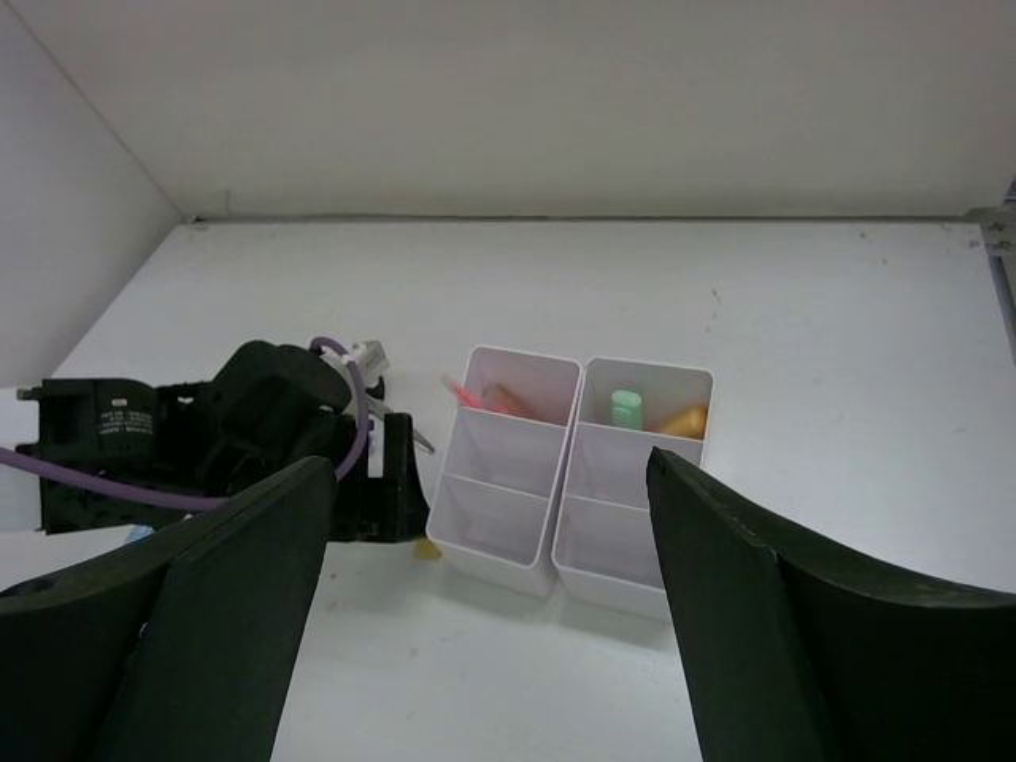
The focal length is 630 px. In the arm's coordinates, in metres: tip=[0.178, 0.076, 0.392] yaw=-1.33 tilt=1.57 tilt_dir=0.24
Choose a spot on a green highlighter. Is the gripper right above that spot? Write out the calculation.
Green highlighter: at (626, 404)
Spot straight below the gripper: (621, 755)
Gap right in the picture ≈ 0.037 m
Gap up in the picture ≈ 0.207 m
Picture right, in the arm's axes = (cos(yaw), sin(yaw)) = (cos(-1.33), sin(-1.33)) = (0.238, -0.971)
Picture up, in the arm's axes = (-sin(yaw), cos(yaw)) = (0.971, 0.238)
Move = gap right * picture right + gap up * picture up = 0.037 * (0.238, -0.971) + 0.207 * (0.971, 0.238) = (0.210, 0.013) m
New position = tip + move = (0.178, 0.076) + (0.210, 0.013) = (0.388, 0.089) m
Distance to move = sqrt(0.210^2 + 0.013^2) = 0.210 m
Lined up (within 0.02 m)? 0.210 >= 0.02, so no
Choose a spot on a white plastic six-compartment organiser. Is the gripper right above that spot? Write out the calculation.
White plastic six-compartment organiser: at (542, 500)
Spot straight below the gripper: (621, 755)
Gap right in the picture ≈ -0.034 m
Gap up in the picture ≈ 0.155 m
Picture right, in the arm's axes = (cos(yaw), sin(yaw)) = (cos(-1.33), sin(-1.33)) = (0.238, -0.971)
Picture up, in the arm's axes = (-sin(yaw), cos(yaw)) = (0.971, 0.238)
Move = gap right * picture right + gap up * picture up = -0.034 * (0.238, -0.971) + 0.155 * (0.971, 0.238) = (0.142, 0.070) m
New position = tip + move = (0.178, 0.076) + (0.142, 0.070) = (0.320, 0.146) m
Distance to move = sqrt(0.142^2 + 0.070^2) = 0.158 m
Lined up (within 0.02 m)? 0.158 >= 0.02, so no
